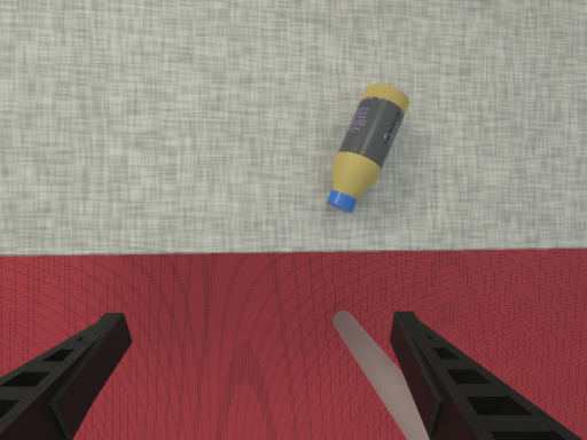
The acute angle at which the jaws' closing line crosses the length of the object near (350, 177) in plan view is 66°.
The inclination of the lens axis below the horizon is 85°.
